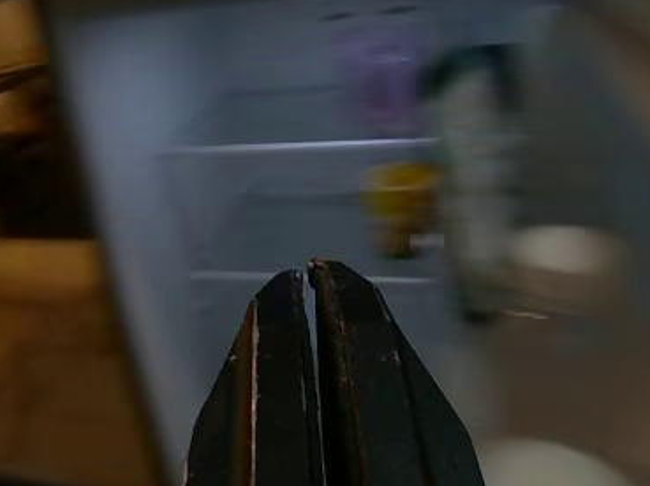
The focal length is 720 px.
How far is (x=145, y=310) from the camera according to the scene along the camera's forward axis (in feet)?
2.52

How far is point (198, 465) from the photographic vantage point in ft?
0.24

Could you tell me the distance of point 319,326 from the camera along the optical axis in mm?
91

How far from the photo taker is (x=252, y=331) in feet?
0.29

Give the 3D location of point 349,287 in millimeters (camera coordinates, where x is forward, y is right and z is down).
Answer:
(98, 3, 6)

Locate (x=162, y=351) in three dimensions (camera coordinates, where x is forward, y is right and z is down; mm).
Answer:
(786, -181, 120)

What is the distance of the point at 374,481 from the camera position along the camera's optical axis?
0.07 meters

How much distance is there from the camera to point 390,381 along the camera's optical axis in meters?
0.08

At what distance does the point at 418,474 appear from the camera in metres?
0.07

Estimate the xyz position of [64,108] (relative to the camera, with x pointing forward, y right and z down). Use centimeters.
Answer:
(68.0, -26.3, -13.5)

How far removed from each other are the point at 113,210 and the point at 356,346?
67.6cm

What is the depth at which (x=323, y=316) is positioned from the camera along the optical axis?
9.2 cm

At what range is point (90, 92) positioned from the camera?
632 millimetres
